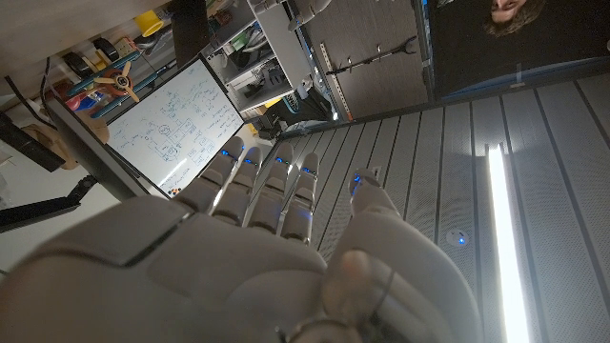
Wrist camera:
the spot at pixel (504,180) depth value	1.28 metres.
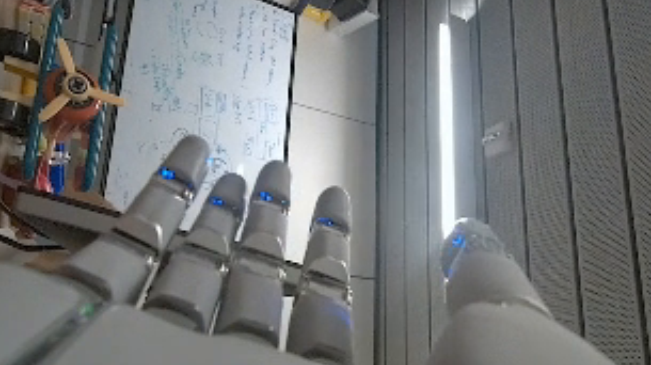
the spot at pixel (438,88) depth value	2.47 metres.
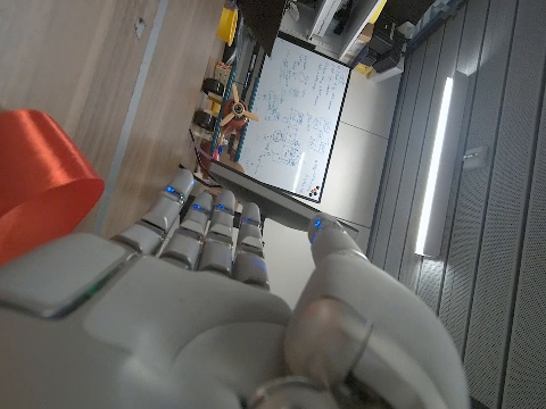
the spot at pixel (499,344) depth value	1.28 metres.
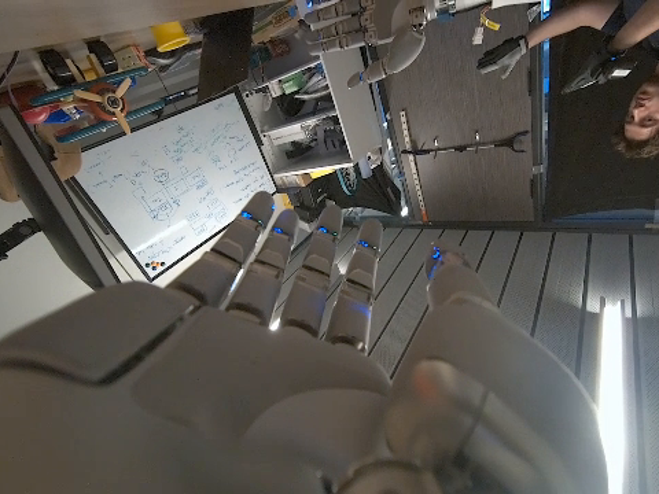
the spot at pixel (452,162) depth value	2.29 metres.
